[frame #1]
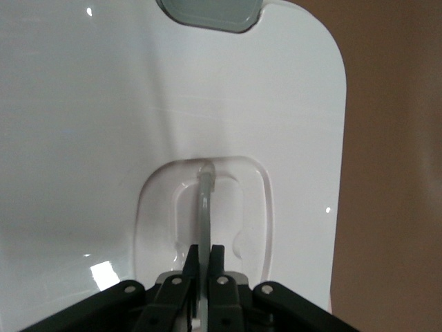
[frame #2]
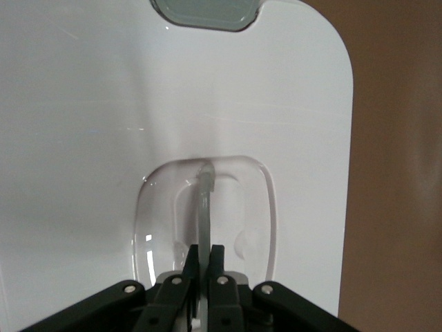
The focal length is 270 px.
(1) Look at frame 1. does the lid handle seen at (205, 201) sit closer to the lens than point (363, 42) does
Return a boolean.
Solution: true
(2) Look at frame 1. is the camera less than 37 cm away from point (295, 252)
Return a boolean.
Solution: true
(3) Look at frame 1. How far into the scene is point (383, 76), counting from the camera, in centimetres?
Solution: roughly 39.7 cm
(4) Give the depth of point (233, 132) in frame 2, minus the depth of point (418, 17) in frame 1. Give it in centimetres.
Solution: -20.8 cm
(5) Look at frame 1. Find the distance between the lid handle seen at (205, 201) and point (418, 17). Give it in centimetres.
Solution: roughly 45.1 cm
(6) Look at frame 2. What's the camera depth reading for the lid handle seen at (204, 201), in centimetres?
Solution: roughly 16.4 cm
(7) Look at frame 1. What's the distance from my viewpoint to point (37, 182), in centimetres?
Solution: roughly 15.5 cm
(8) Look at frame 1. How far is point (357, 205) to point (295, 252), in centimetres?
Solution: roughly 22.8 cm
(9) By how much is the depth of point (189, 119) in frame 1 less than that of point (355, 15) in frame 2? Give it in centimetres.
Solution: 17.6 cm
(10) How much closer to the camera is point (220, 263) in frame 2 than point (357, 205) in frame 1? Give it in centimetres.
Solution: 27.7 cm
